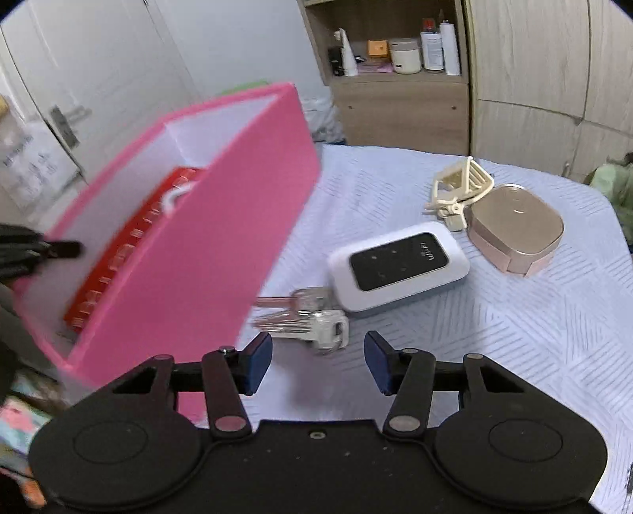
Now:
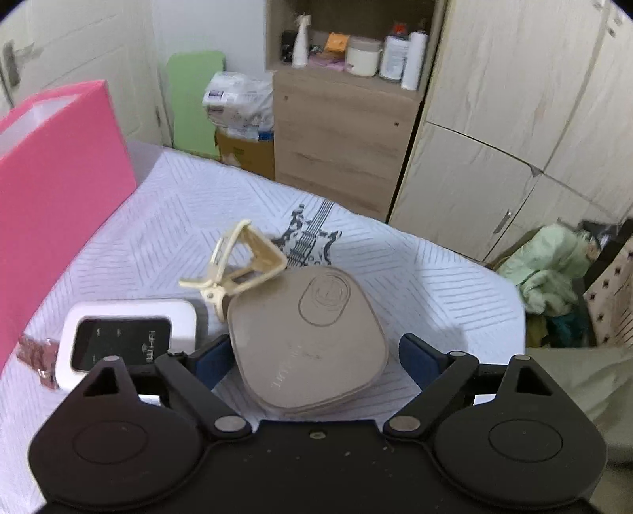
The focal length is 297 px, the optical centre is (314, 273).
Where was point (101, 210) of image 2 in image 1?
[306, 188]
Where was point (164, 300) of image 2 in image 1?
[413, 225]
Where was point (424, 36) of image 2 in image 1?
[451, 25]
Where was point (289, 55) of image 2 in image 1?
[339, 69]
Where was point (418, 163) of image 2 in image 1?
[482, 138]
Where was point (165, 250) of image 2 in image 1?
[384, 203]
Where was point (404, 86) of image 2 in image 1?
[448, 73]
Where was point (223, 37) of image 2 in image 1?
[263, 67]
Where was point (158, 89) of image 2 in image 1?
hidden
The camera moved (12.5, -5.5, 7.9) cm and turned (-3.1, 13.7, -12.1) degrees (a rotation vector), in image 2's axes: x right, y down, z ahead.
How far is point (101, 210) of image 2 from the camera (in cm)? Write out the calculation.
Match in image 1: (306, 188)
Lens distortion: too large to triangulate
Estimated depth ≈ 19.9 cm
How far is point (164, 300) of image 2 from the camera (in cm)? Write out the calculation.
Match in image 1: (413, 225)
Lens distortion: too large to triangulate
Estimated depth ≈ 16.2 cm
